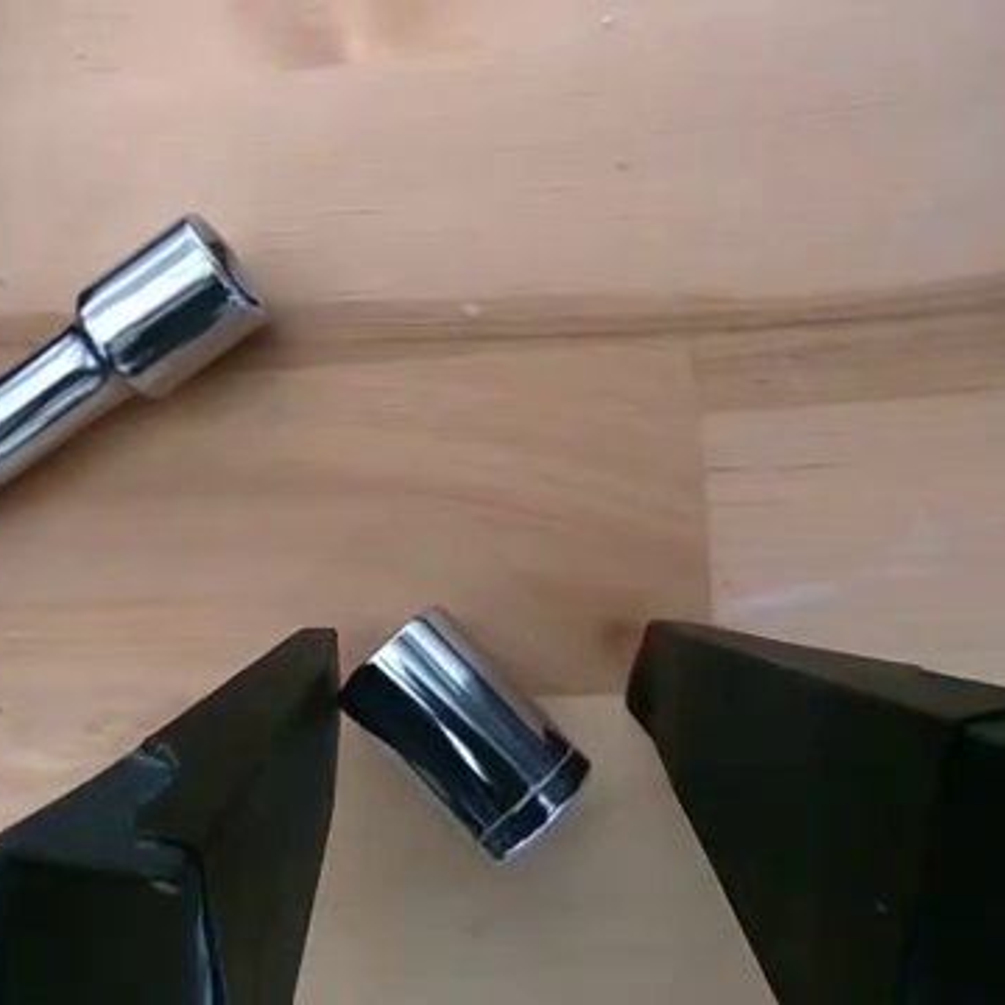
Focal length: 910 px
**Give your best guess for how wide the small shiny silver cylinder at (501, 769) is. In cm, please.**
About 1.5 centimetres

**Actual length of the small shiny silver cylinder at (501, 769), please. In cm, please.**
About 2.8 centimetres

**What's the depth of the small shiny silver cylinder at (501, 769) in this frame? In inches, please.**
About 4.1 inches

